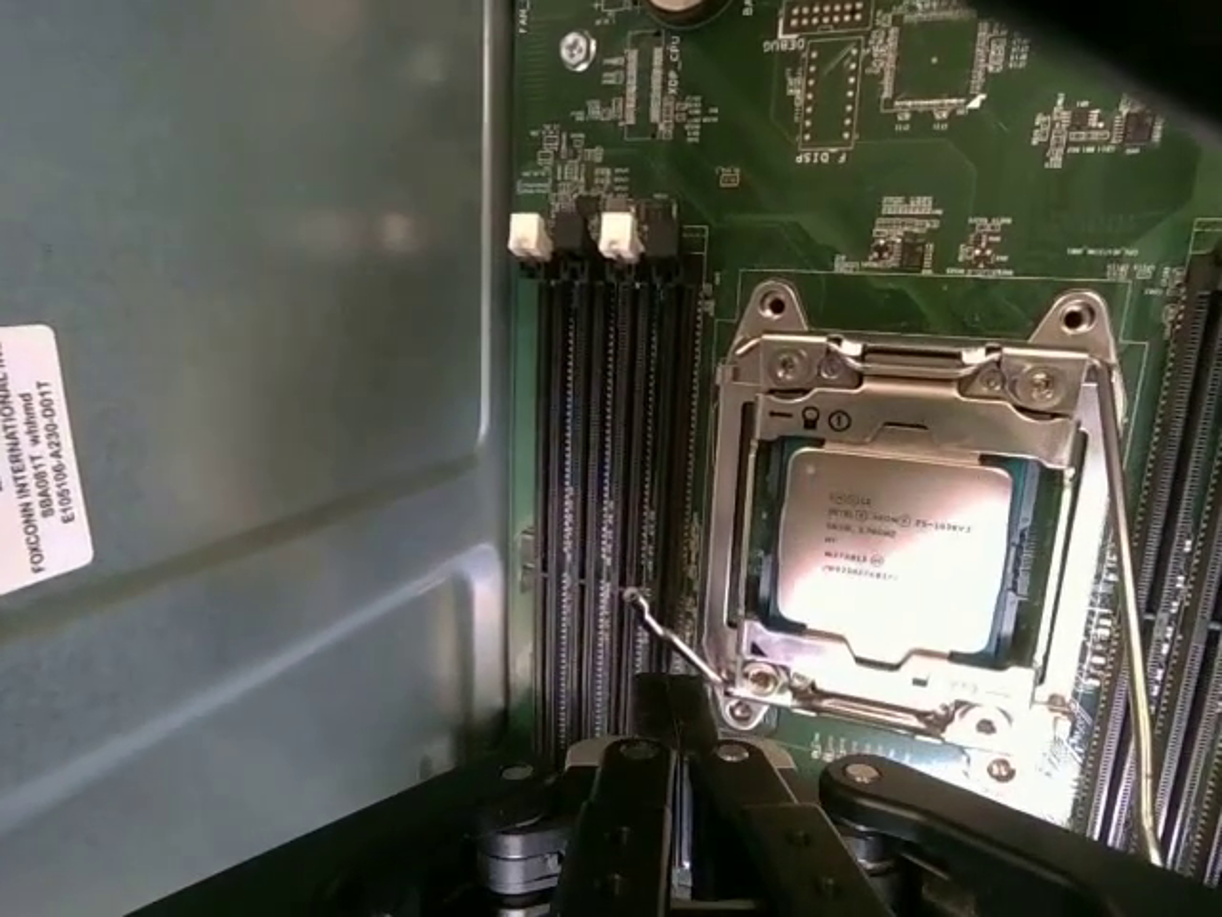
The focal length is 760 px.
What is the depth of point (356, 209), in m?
0.132
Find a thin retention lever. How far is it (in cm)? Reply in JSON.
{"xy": [1133, 616], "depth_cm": 14.1}
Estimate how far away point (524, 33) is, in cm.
16.5
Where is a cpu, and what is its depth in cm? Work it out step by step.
Pixel: (896, 558)
Edge pixels: (778, 551), (1003, 570)
Span in the image = √((1003 - 778)² + (570 - 551)²) = 226 px
Real span ≈ 4.3 cm
Distance from the camera = focal length · real span / span in the image = 760 · 4.3 / 226 = 14.5 cm
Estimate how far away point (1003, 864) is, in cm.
8.8
